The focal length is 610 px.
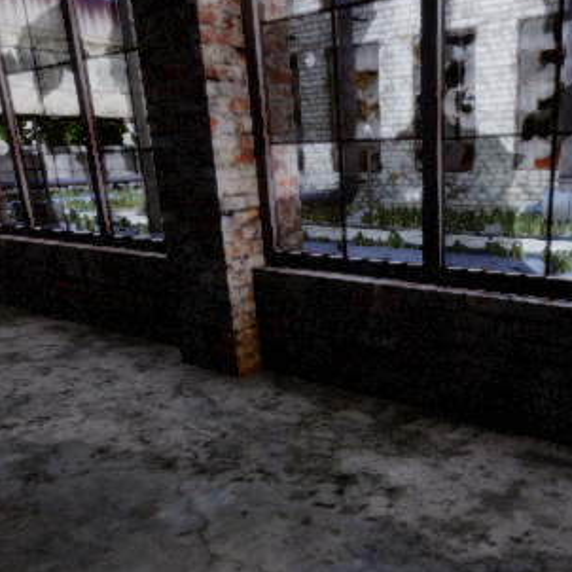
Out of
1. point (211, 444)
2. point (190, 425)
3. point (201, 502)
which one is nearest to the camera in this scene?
point (201, 502)

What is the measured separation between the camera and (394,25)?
82.0 feet

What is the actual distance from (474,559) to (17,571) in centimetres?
164

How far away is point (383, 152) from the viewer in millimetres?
26448

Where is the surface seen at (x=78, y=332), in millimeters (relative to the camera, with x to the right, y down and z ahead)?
(-1713, 431, 5574)

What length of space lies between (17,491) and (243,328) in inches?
64.8

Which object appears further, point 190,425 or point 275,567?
point 190,425

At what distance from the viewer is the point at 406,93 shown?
82.5 feet

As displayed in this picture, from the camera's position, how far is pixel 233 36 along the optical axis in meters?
3.85

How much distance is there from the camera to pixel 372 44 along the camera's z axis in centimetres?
2609

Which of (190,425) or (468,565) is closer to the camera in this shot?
(468,565)

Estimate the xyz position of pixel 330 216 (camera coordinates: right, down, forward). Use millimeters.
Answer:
(1906, -2605, 24046)

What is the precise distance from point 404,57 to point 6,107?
2149 cm

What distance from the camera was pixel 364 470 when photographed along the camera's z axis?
106 inches

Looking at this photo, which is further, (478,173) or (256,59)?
(478,173)

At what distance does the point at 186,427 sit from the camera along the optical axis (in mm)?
3392

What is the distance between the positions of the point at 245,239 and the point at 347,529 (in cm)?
220

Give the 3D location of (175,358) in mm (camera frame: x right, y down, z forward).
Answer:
(-770, 554, 4617)

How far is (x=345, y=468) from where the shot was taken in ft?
9.00

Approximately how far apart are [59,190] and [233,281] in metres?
51.5

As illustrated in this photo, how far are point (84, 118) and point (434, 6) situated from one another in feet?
10.7

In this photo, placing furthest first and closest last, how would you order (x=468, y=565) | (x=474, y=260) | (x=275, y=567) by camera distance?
1. (x=474, y=260)
2. (x=275, y=567)
3. (x=468, y=565)

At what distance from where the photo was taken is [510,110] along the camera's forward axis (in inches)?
869
